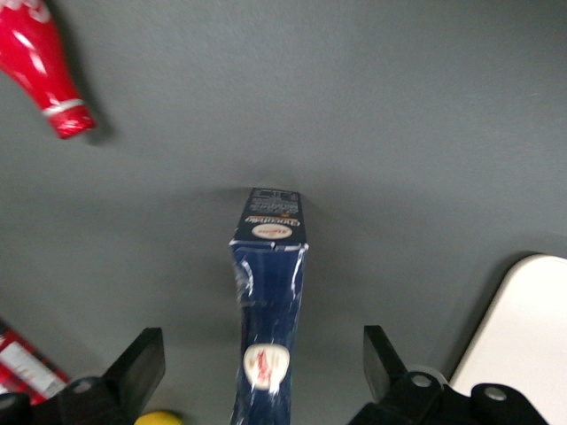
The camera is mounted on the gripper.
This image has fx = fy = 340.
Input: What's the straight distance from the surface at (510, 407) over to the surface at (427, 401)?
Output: 2.0 centimetres
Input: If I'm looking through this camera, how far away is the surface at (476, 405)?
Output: 9.3 centimetres
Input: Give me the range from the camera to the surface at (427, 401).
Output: 9.3 centimetres
